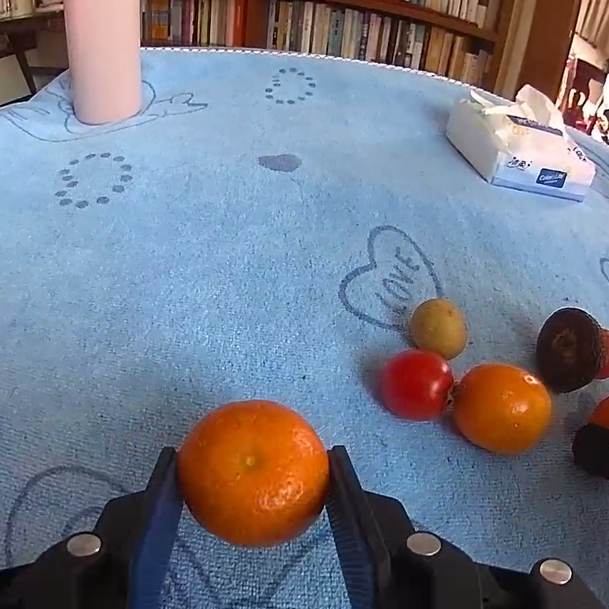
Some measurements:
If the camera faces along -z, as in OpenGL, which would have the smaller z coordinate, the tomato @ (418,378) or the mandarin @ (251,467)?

The tomato.

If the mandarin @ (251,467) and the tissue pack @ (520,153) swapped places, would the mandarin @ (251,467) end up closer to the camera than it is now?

No.

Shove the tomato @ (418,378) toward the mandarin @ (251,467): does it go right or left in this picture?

Left.

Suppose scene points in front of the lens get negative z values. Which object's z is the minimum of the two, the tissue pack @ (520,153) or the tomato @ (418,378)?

The tissue pack.

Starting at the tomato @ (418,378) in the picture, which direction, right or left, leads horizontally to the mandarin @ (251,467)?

Left.

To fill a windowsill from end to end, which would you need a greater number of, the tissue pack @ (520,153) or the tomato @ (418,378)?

The tomato.

